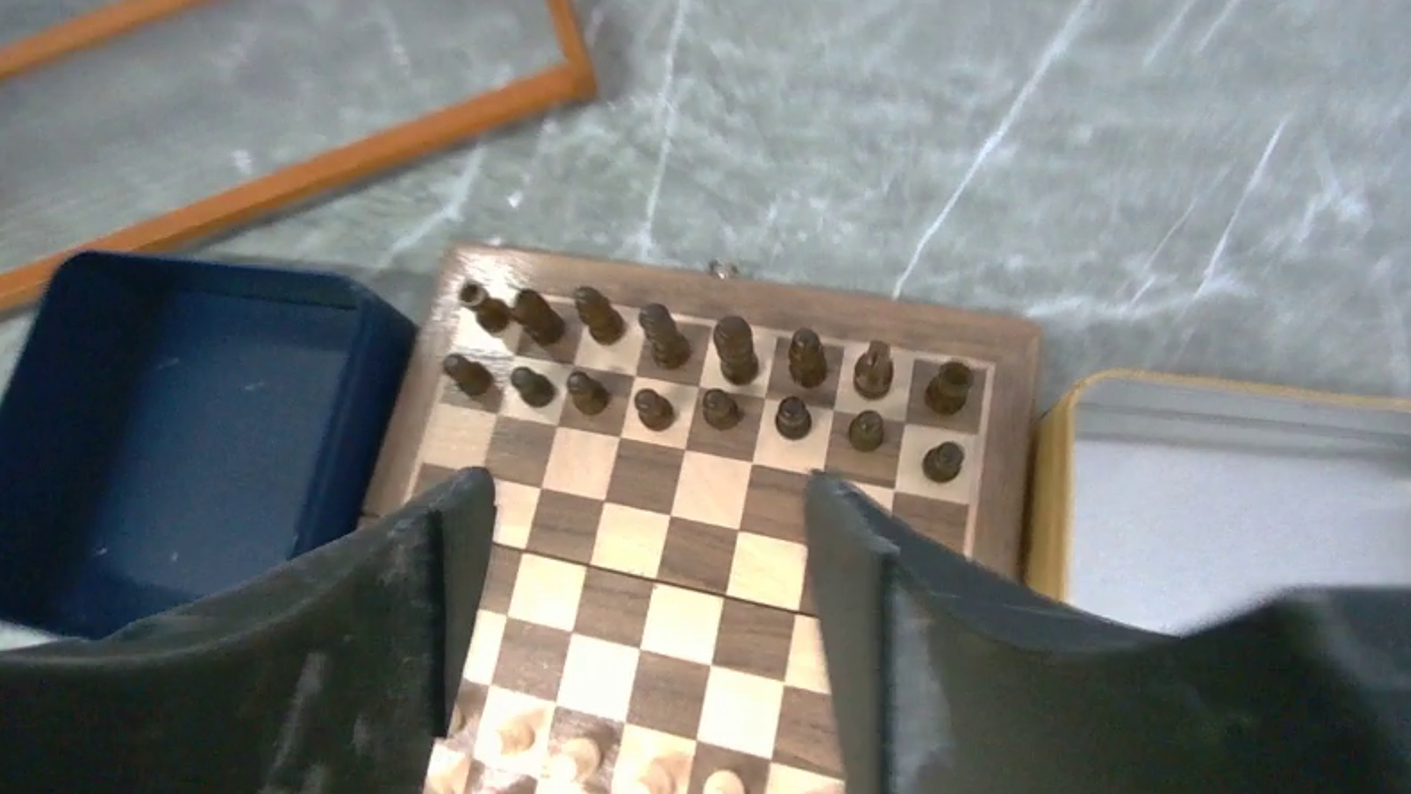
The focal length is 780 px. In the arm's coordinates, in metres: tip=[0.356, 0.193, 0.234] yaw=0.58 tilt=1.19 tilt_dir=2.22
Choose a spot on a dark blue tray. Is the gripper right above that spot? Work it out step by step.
Dark blue tray: pixel (183, 446)
Where the gripper would land: (746, 574)
Error right in the image ≈ -0.306 m
Error up in the image ≈ 0.073 m
Image right, in the arm's axes = (cos(yaw), sin(yaw)) = (cos(0.58), sin(0.58)) = (0.836, 0.548)
Image up, in the arm's axes = (-sin(yaw), cos(yaw)) = (-0.548, 0.836)
Move = error right × image right + error up × image up = -0.306 × (0.836, 0.548) + 0.073 × (-0.548, 0.836) = (-0.296, -0.107) m
Goal = tip + move = (0.356, 0.193) + (-0.296, -0.107) = (0.060, 0.086) m
Length of the move = √((-0.296)² + (-0.107)²) = 0.315 m
Lined up (within 0.02 m)? 0.315 ≥ 0.02, so no
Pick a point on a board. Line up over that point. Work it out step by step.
Board: pixel (646, 644)
Where the gripper would land: (746, 574)
Error right in the image ≈ -0.042 m
Error up in the image ≈ -0.028 m
Image right, in the arm's axes = (cos(yaw), sin(yaw)) = (cos(0.58), sin(0.58)) = (0.836, 0.548)
Image up, in the arm's axes = (-sin(yaw), cos(yaw)) = (-0.548, 0.836)
Move = error right × image right + error up × image up = -0.042 × (0.836, 0.548) + (-0.028) × (-0.548, 0.836) = (-0.020, -0.046) m
Goal = tip + move = (0.356, 0.193) + (-0.020, -0.046) = (0.336, 0.147) m
Length of the move = √((-0.020)² + (-0.046)²) = 0.050 m
Already lined up (within 0.02 m)? 0.050 ≥ 0.02, so no
